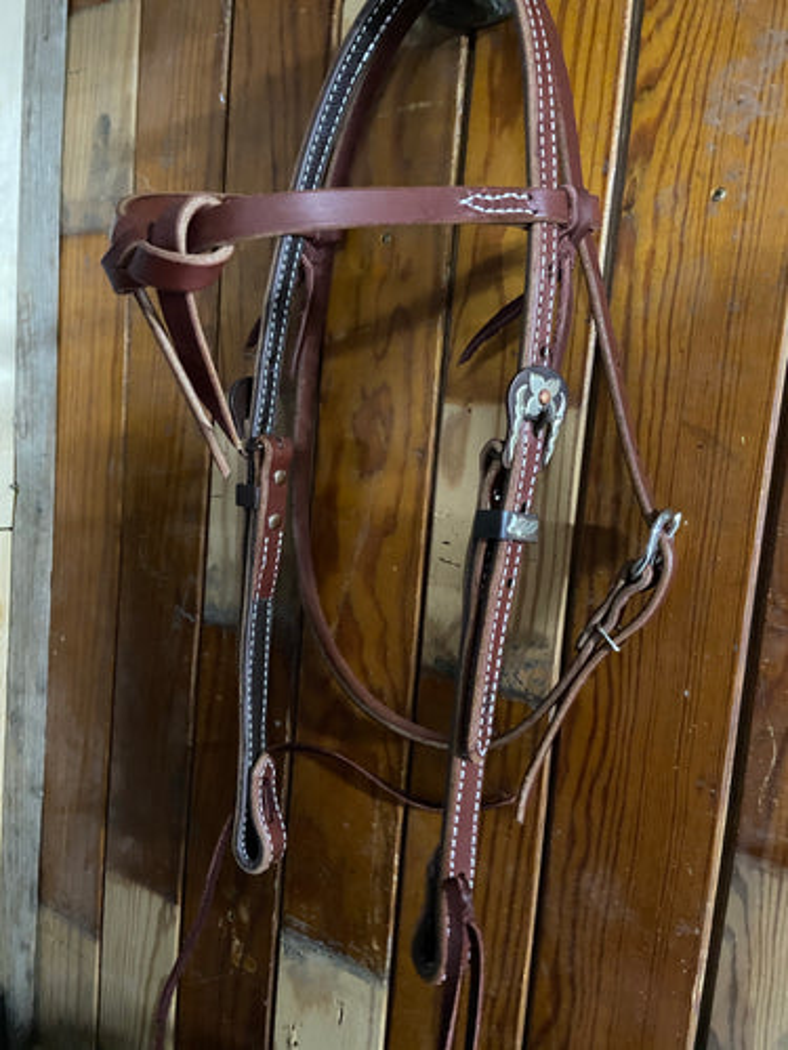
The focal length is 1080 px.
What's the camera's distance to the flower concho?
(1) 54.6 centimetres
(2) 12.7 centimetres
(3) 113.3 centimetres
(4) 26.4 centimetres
(1) 54.6 centimetres
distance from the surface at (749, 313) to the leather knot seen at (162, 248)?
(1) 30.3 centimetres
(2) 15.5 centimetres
(1) 30.3 centimetres
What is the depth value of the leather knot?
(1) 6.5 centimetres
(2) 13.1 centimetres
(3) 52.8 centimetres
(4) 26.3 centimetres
(3) 52.8 centimetres
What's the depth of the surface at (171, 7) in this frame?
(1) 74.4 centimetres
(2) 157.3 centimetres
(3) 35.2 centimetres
(1) 74.4 centimetres
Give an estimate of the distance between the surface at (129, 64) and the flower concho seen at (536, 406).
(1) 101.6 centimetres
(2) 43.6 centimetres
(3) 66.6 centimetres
(2) 43.6 centimetres
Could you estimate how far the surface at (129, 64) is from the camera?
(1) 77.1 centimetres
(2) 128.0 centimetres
(1) 77.1 centimetres
